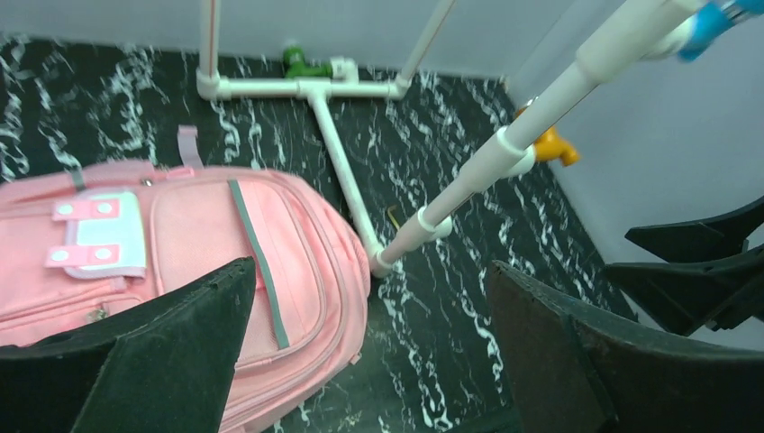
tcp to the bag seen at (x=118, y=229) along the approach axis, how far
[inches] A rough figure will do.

6 in

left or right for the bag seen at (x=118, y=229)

left

